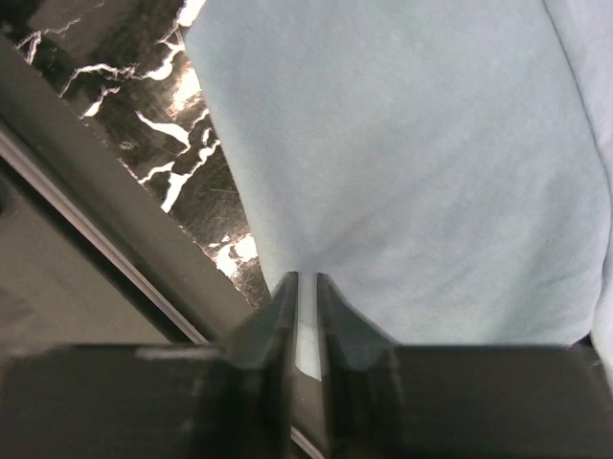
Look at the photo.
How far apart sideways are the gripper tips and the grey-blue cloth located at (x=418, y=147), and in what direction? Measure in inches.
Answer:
1.8 right
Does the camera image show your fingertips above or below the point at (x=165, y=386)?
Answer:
Above.
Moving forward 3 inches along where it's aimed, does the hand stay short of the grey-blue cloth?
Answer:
Nope.
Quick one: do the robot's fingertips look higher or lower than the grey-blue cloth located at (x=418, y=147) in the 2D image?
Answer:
Lower.
